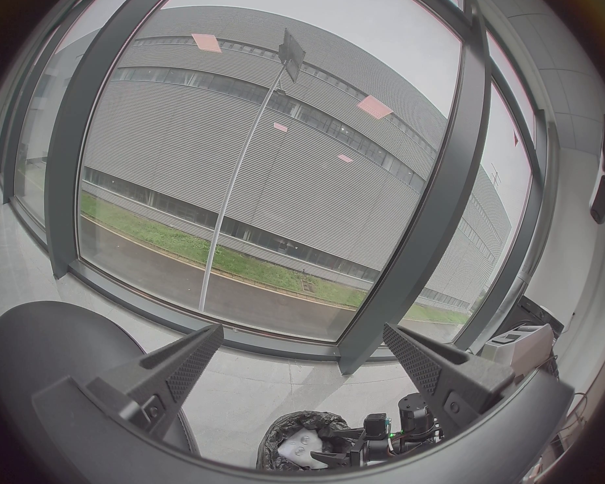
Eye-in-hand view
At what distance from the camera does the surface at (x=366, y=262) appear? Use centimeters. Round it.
67 centimeters.
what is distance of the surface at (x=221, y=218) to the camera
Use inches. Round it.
21 inches.
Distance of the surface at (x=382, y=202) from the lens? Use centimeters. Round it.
59 centimeters.
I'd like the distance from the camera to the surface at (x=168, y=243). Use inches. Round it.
20 inches.
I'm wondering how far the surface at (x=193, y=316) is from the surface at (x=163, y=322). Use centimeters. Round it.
12 centimeters.
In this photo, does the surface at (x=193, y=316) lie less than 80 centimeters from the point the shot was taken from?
Yes.
